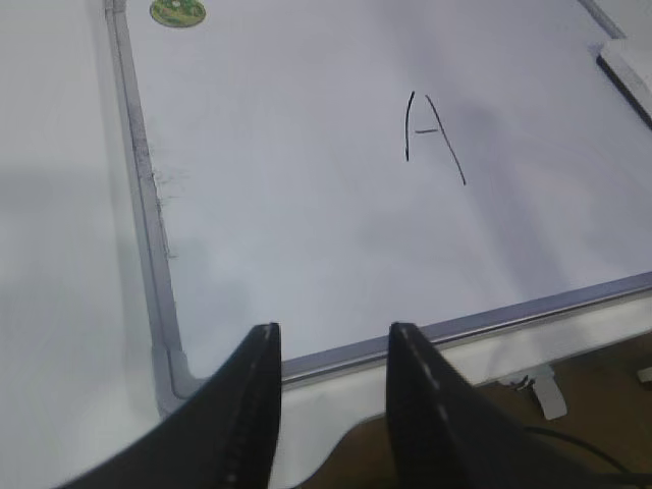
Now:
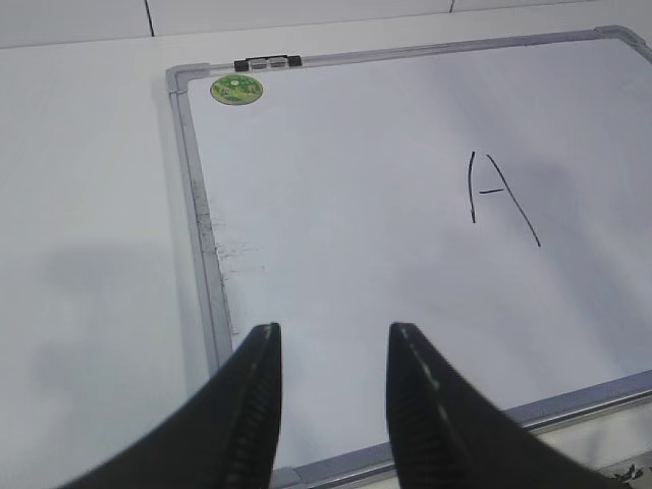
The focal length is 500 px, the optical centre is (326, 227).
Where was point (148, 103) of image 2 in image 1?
[81, 20]
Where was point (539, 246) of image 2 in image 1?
[464, 184]
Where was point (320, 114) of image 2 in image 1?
[264, 44]
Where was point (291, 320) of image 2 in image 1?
[227, 244]
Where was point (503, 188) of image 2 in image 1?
[438, 129]
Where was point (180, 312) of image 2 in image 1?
[116, 234]
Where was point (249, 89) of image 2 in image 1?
[191, 11]
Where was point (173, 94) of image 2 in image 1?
[110, 11]
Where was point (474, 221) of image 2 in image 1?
[407, 159]
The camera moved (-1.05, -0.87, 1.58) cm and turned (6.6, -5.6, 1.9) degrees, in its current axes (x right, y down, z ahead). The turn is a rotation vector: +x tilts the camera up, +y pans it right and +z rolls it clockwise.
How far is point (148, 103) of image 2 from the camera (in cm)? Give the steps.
Same point in image 1: (81, 20)
Lens distortion: small
With the camera's turn undone = (81, 20) rotated by (-6.6, 5.6, -1.9) degrees = (142, 98)
Disparity in x = 142 − 148 = -6 px, too small to triangulate
Estimated depth ≈ 52.4 cm
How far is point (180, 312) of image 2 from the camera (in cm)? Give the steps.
Same point in image 1: (116, 234)
Lens distortion: small
With the camera's turn undone = (116, 234) rotated by (-6.6, 5.6, -1.9) degrees = (171, 297)
Disparity in y = 297 − 312 = -15 px
Pixels from centre = 297 − 227 = 70 px
Depth = (focal length × move down − pixels from centre × move ahead) / disparity = (500 × (-0.87) − 70 × 1.58) / (-15) = (-435 − 110.6) / (-15) = -545.6 / (-15) = 36.4 cm
